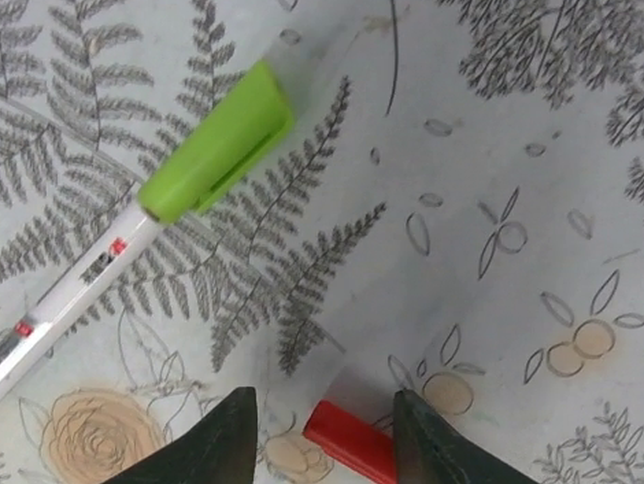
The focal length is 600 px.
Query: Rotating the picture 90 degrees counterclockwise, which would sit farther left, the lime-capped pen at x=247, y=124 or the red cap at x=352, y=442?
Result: The lime-capped pen
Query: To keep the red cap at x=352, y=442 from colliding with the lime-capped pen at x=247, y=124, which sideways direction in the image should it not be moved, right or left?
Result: Left
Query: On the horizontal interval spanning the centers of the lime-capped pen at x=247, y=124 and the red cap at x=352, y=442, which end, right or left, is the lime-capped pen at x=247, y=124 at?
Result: Left
